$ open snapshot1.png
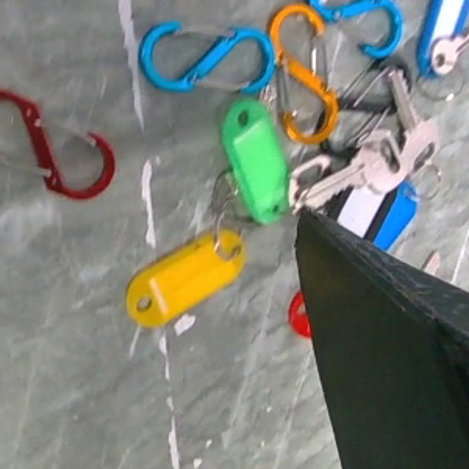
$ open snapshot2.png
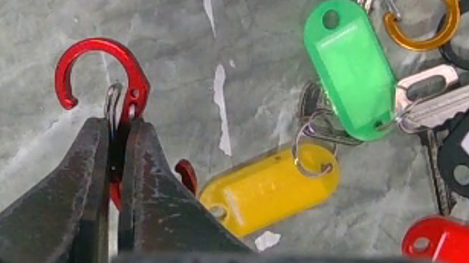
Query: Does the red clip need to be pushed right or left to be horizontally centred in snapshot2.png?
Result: right
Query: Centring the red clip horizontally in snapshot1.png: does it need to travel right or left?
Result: right
